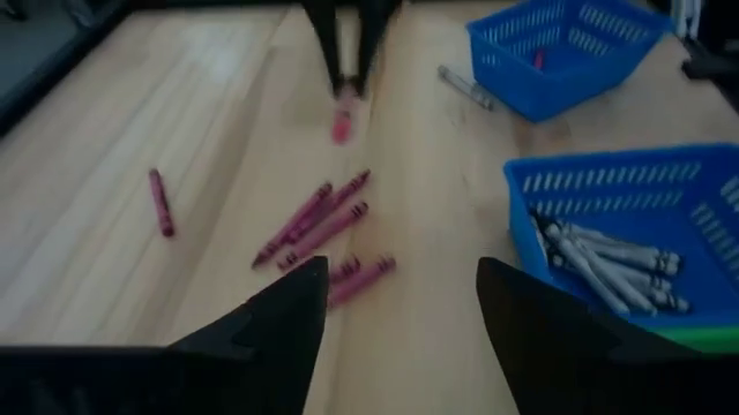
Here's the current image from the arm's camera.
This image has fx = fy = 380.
Would the left-right distance between the magenta-pink crayon located at x=350, y=217 and the dark red crayon located at x=155, y=178 start shrinking if the magenta-pink crayon located at x=350, y=217 rolled toward the right of the picture? Answer: No
If a robot asked for the leftmost of the grey crayon located at x=468, y=88 and the magenta-pink crayon located at x=350, y=217 picked the grey crayon located at x=468, y=88, did it make a mistake? Answer: Yes
Which side of the dark red crayon located at x=155, y=178 is the grey crayon located at x=468, y=88 on, right or left? Answer: Right
